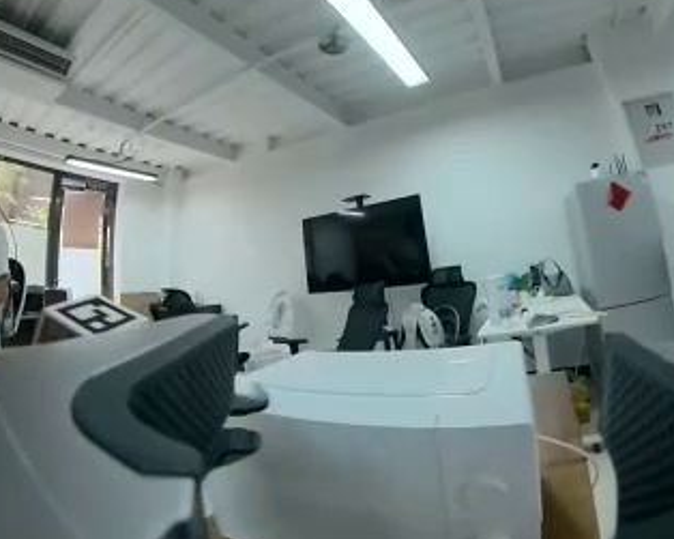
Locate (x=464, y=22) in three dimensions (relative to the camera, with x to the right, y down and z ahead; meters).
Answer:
(0.881, -1.782, 1.783)

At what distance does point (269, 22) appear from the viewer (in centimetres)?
192.7

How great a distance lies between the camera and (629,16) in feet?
4.49

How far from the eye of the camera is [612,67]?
5.380 ft

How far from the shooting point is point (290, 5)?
1.76 meters

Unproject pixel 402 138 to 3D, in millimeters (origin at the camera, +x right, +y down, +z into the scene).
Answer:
(610, -1257, 2940)

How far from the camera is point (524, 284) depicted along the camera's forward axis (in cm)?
225.9

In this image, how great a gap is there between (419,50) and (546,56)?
124.8cm

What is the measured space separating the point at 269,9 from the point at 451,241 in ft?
7.66

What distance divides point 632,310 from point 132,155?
5.76 m

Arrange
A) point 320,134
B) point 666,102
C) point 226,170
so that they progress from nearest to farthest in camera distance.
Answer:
point 666,102
point 320,134
point 226,170

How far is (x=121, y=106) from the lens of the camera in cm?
302.6

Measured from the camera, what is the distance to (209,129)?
3.64 metres

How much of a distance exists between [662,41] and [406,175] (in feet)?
8.74

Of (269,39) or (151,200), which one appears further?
(151,200)

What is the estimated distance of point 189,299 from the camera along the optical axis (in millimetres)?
2660
